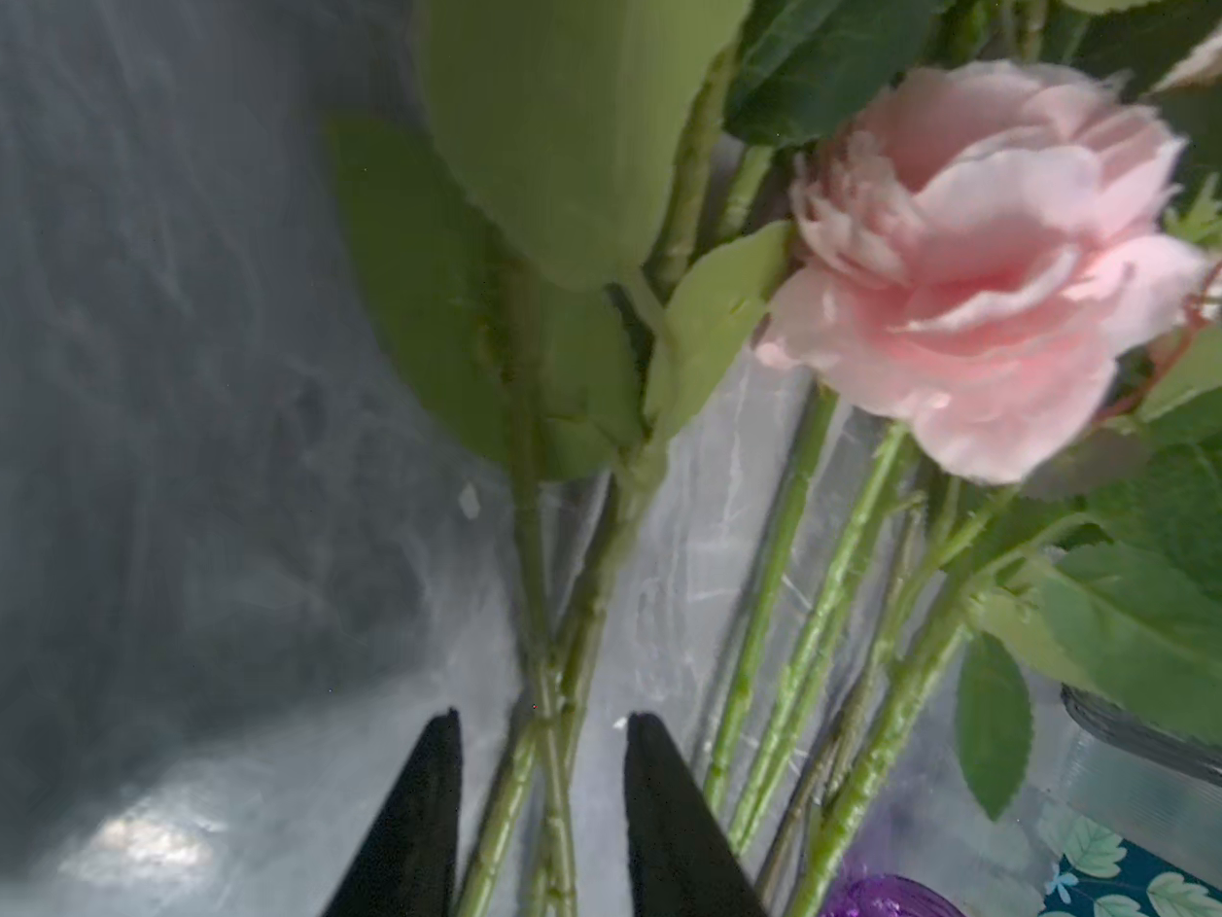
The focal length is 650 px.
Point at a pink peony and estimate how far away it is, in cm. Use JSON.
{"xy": [977, 268], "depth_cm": 10.2}
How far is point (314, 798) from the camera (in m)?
0.099
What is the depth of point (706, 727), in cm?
16.4
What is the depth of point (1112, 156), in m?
0.101
